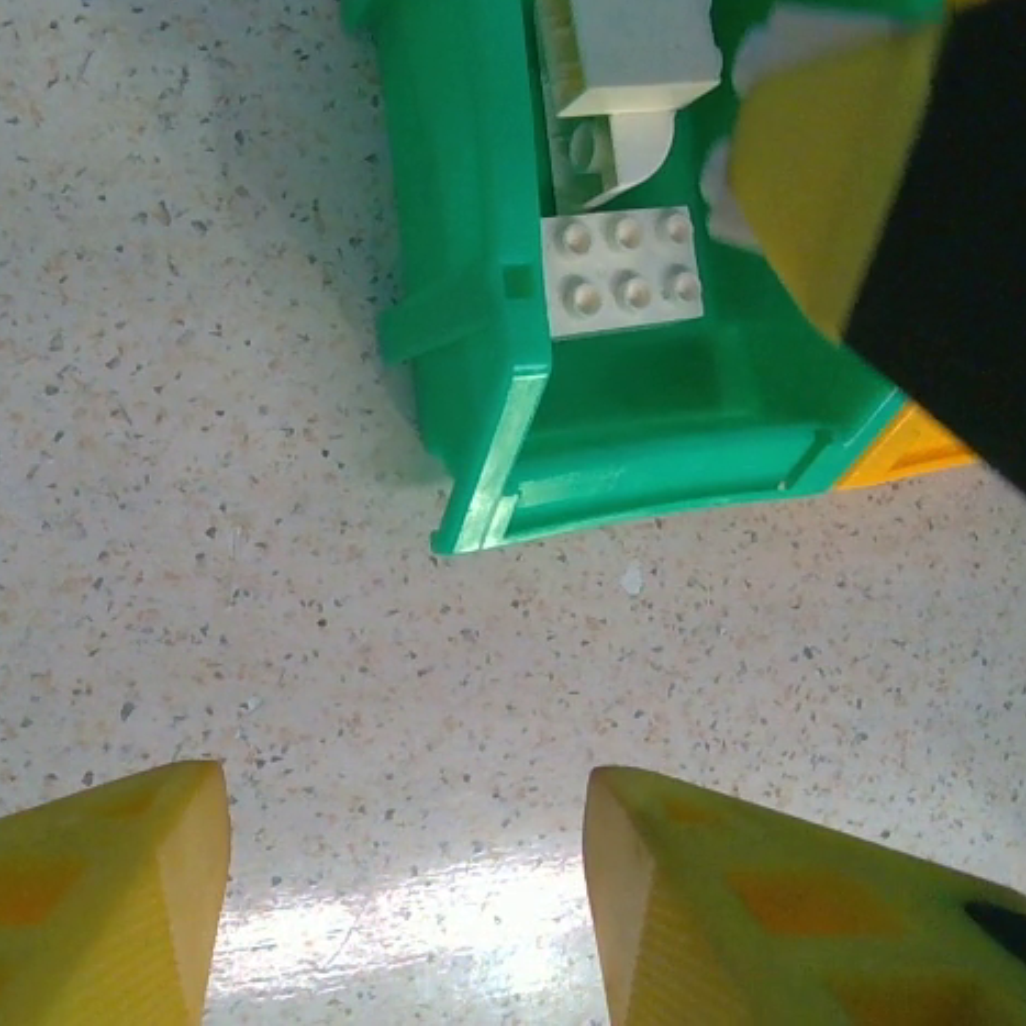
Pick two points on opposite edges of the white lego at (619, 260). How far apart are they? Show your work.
Actual size ≈ 3.0 cm
Opposite edges: (614, 214), (628, 325)
Apparent size = √((628 - 614)² + (325 - 214)²) = 112 px
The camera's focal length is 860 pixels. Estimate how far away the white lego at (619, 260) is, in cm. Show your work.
Depth = focal length · actual size / apparent size = 860 · 3.0 / 112 = 23.0 cm
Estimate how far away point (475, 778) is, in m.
0.24
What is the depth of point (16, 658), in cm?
20.6
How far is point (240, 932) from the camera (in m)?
0.22
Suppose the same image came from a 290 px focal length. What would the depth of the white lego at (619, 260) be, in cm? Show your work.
Depth = focal length · actual size / apparent size = 290 · 3.0 / 112 = 7.8 cm
